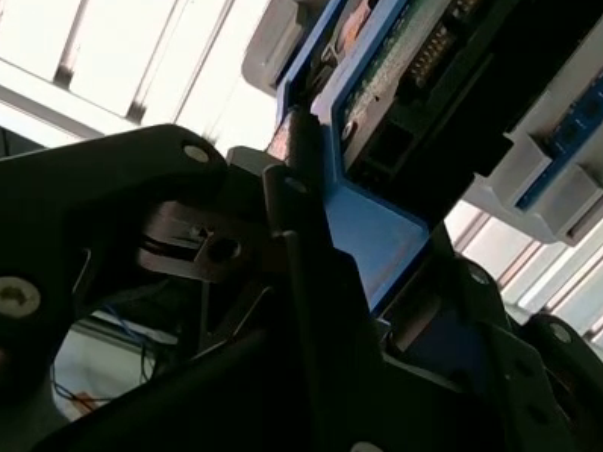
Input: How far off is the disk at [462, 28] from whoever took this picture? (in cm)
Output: Around 11.2 cm.
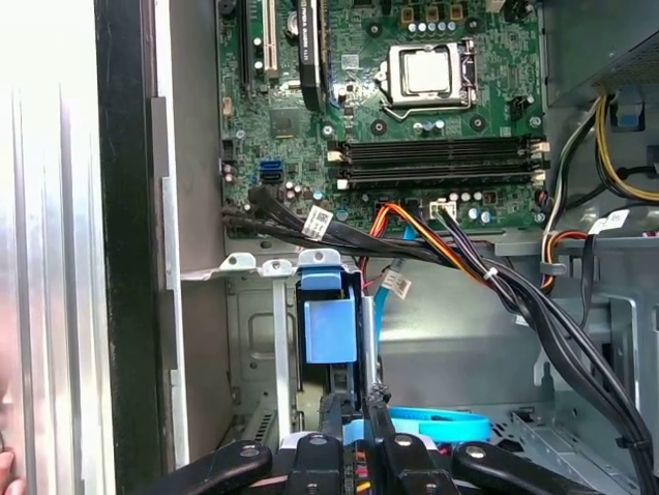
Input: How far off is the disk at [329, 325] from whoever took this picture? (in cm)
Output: Around 17.2 cm.
